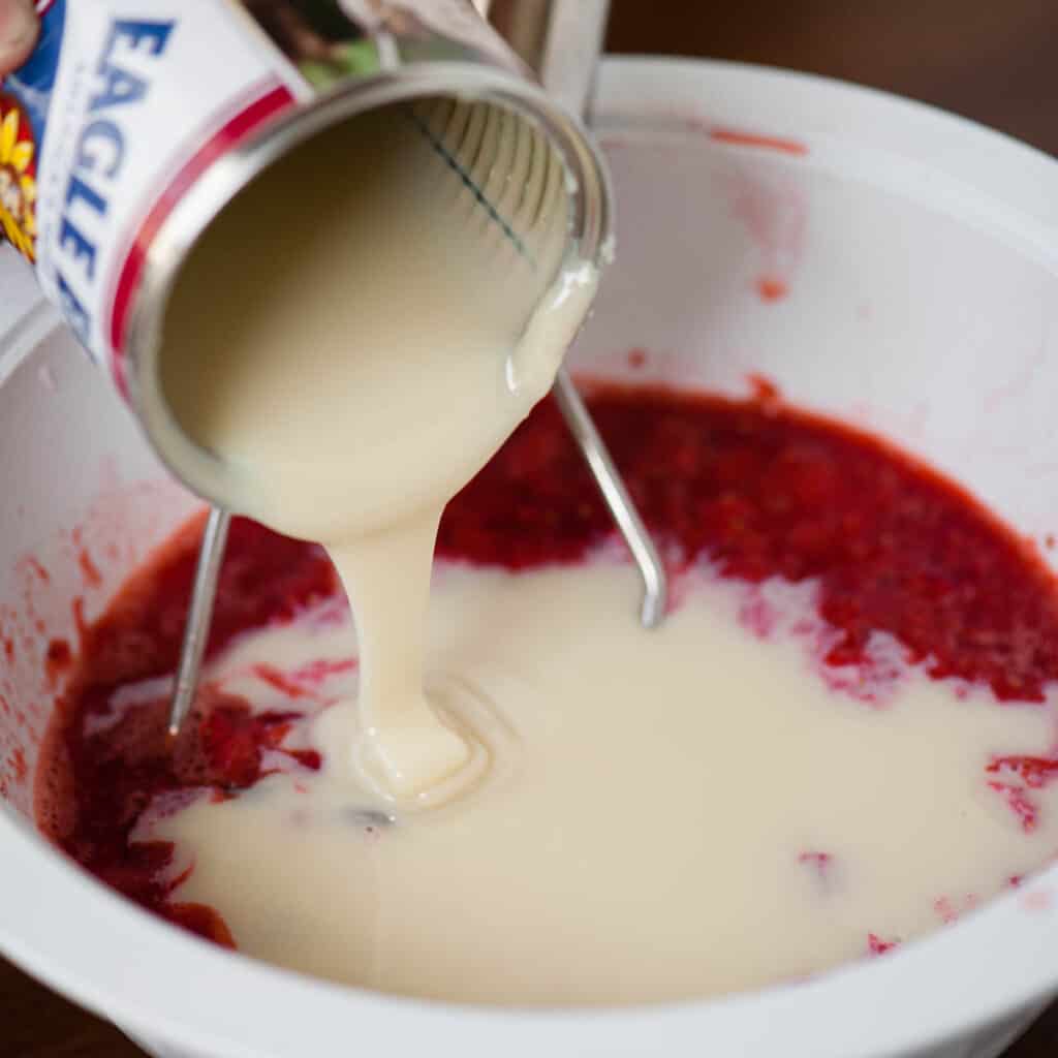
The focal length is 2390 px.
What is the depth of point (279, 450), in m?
0.391
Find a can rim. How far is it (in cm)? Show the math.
Position in the image: (279, 147)
Opposite edges: (119, 354), (541, 92)
Apparent size = sqrt((541 - 119)^2 + (354 - 92)^2) = 497 px
Actual size ≈ 7.2 cm
Depth = focal length * actual size / apparent size = 2390 * 7.2 / 497 = 34.6 cm
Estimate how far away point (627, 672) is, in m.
0.474
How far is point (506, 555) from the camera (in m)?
0.503
